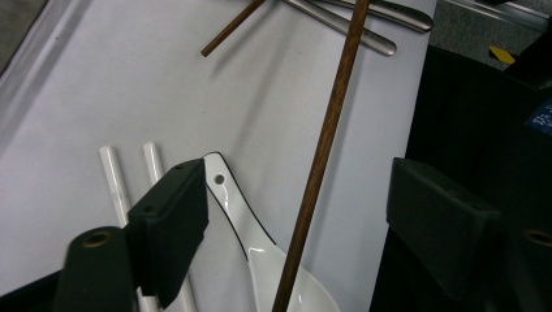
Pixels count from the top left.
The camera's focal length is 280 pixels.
Nearer to camera: point x=332, y=150, or point x=311, y=294? point x=311, y=294
What's the z-distance of point x=356, y=160 from the camera (centimetres)? Just the number. 18.9
Say the depth of point x=388, y=155. Give it in centimetres. Just the number. 19.3
Which sits closer to the camera, point x=470, y=33 or point x=264, y=44, in this frame? point x=264, y=44
What depth does the camera see point x=514, y=117 at (centimetres)? Just the number. 24.3
Can you estimate how far point x=332, y=150 is from point x=356, y=160 (centimetres)? Just the number. 1.7
